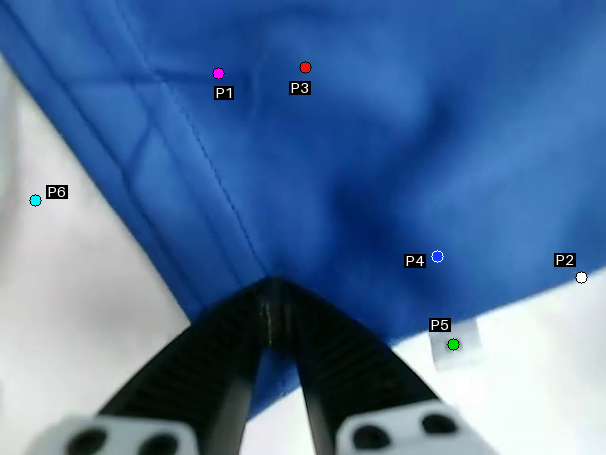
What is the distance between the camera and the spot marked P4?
5.2 inches
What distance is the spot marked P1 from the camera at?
4.8 inches
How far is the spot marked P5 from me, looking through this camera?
5.5 inches
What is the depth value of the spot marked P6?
5.2 inches
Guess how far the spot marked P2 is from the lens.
5.1 inches
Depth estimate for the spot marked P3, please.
4.8 inches
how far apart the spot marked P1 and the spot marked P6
2.7 inches
